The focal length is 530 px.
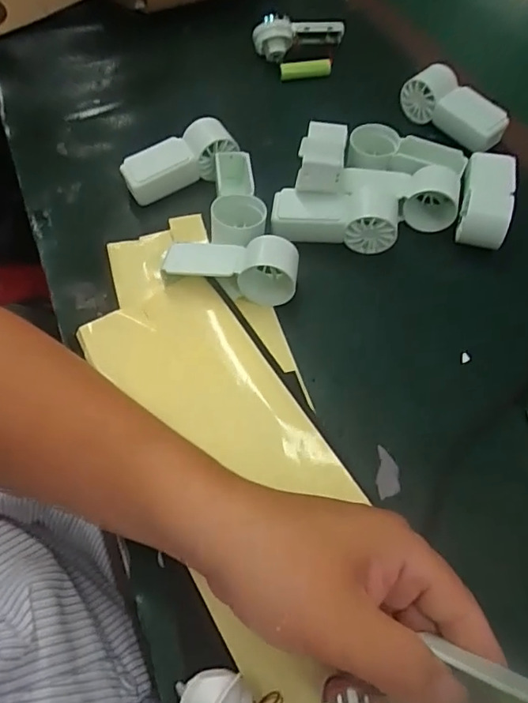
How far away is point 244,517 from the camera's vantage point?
0.22 m

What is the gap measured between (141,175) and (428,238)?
0.23 meters

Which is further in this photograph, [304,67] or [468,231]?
[304,67]

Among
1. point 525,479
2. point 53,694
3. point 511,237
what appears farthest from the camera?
point 511,237

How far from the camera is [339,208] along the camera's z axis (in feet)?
1.26

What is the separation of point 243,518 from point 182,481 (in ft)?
0.11

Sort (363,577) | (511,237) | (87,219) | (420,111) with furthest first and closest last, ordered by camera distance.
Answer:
1. (420,111)
2. (87,219)
3. (511,237)
4. (363,577)

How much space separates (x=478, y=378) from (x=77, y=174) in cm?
36.4

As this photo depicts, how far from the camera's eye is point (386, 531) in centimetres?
21.9

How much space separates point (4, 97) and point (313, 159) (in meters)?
0.33

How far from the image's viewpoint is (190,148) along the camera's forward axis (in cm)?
42.6

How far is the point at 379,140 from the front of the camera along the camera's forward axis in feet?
1.40

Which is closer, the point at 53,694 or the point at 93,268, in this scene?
the point at 53,694

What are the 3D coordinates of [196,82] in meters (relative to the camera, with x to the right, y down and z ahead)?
(-0.071, -0.282, 0.549)

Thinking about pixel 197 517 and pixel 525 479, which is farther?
pixel 525 479

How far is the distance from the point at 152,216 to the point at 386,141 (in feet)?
0.65

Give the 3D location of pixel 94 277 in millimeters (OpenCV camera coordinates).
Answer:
(-127, -55, 394)

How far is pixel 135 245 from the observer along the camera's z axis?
398mm

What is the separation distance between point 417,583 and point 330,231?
0.827 feet

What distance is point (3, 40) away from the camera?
55.2cm

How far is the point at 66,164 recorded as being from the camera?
0.46m

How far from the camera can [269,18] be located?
1.670 ft

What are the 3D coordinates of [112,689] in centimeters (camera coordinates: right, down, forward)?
(-7.8, 17.5, 27.2)
